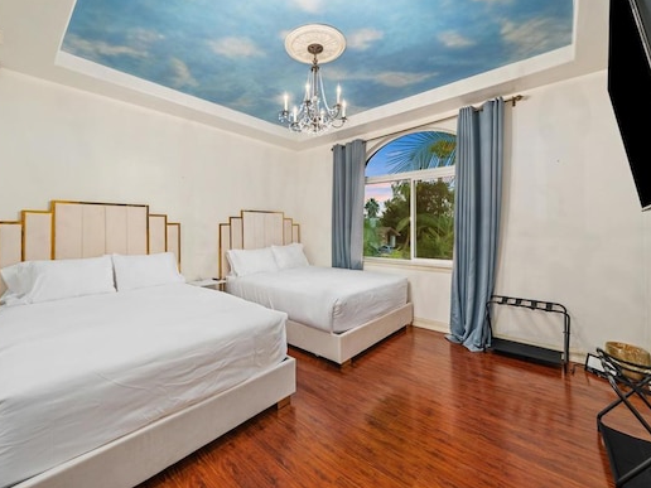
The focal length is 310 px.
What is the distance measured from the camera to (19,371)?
4.01 feet

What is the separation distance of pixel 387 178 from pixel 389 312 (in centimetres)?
185

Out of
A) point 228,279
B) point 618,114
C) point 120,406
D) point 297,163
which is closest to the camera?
point 120,406

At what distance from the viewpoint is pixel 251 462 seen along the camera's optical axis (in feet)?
5.47

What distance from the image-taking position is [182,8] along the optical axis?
6.71 feet

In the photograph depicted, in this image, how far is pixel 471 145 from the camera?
3.28m

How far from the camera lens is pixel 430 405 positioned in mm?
2261

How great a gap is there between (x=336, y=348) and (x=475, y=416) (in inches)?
42.8

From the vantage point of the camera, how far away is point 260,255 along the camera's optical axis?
4191mm

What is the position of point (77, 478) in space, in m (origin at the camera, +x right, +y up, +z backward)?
(-1.01, -0.95, -1.23)

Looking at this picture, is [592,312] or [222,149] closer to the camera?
[592,312]

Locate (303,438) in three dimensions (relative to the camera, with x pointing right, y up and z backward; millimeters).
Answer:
(-140, -1142, -1866)

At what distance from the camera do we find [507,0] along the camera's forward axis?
6.97ft

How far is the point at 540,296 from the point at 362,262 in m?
1.97

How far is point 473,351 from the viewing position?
322 cm

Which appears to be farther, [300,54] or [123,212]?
[123,212]

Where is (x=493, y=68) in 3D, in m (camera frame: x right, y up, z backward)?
(1.58, 1.67, -3.01)

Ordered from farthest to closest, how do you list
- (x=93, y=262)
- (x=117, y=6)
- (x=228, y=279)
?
(x=228, y=279) > (x=93, y=262) > (x=117, y=6)

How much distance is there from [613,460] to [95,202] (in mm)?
4202

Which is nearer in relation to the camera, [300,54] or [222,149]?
[300,54]

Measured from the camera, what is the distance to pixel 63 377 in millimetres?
1215

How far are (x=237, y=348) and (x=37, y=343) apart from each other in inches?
38.9

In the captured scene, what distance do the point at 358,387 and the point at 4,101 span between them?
12.3 feet
